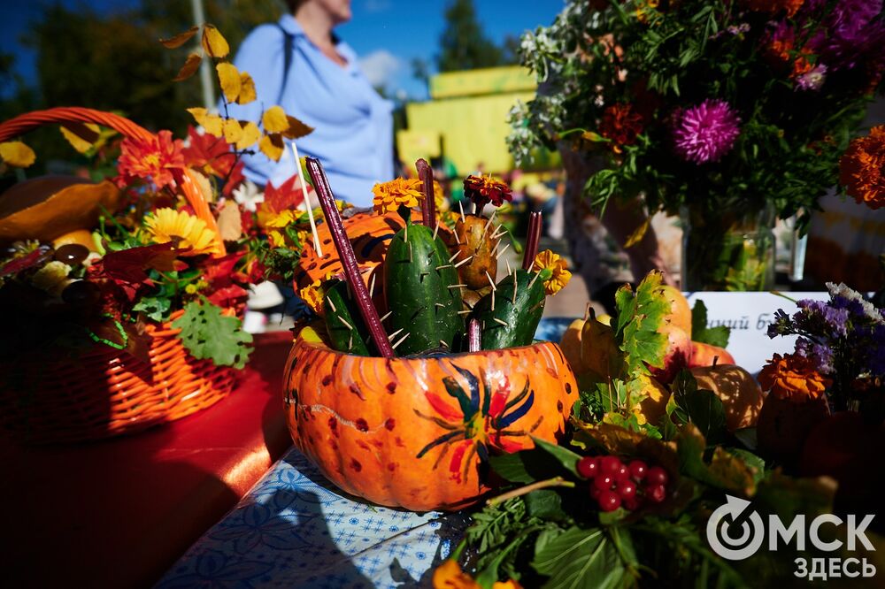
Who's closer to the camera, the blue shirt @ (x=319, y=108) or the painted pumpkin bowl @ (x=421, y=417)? The painted pumpkin bowl.
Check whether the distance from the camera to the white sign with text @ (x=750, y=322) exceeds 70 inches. Nope.
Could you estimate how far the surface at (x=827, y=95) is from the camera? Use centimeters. 73.4 centimeters.
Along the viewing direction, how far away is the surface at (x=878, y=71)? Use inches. 27.2 inches.
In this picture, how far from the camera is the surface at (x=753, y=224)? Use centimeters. 87.2 centimeters.
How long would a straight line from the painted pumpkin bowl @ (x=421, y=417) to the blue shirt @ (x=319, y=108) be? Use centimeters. 112.1 centimeters.
